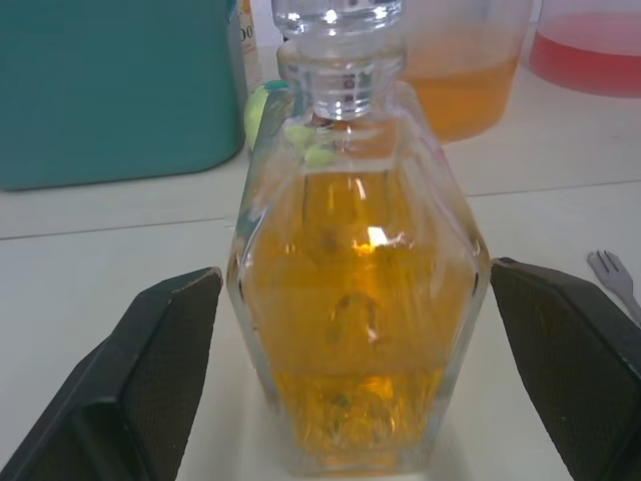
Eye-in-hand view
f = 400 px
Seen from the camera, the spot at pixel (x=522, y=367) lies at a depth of 8.4 centimeters.
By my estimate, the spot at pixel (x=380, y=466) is 13.4 centimeters from the camera.
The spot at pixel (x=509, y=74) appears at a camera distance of 32.2 centimeters.
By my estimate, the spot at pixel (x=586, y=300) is 6.9 centimeters from the camera.
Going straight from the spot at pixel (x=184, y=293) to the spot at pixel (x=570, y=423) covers 7.4 centimeters.
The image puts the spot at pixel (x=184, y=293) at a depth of 7.7 centimeters.
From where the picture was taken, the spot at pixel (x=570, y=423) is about 7.0 centimeters away.
